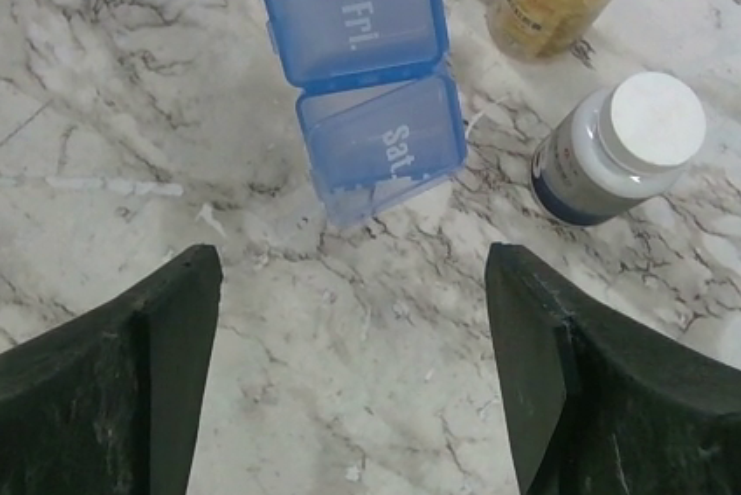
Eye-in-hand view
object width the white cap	4 centimeters.
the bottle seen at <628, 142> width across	5 centimeters.
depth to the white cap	26 centimeters.
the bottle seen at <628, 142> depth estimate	26 centimeters.
